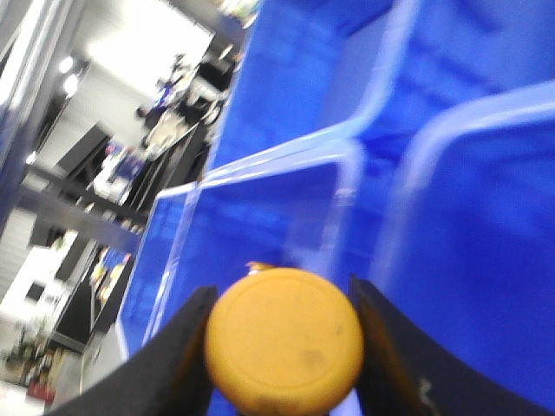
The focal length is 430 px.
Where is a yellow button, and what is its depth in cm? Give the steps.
Position in the image: (284, 334)
Edge pixels: (205, 341), (362, 341)
Apparent size = 362 − 205 = 157 px
Actual size ≈ 3.5 cm
Distance from the camera = focal length × actual size ÷ apparent size = 430 × 3.5 ÷ 157 = 9.6 cm
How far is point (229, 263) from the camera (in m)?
0.65
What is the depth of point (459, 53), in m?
0.28
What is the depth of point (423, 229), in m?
0.20
